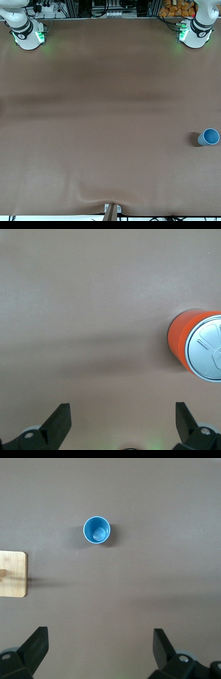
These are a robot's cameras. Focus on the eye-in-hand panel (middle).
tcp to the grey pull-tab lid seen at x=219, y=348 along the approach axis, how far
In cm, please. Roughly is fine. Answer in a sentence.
The forward distance from the fingertips along the gripper's axis to the grey pull-tab lid seen at x=219, y=348 is 26 centimetres.

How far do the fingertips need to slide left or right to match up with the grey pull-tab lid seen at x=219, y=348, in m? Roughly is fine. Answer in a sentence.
The lateral move that lines the hand up with the grey pull-tab lid seen at x=219, y=348 is 0.21 metres to the right.

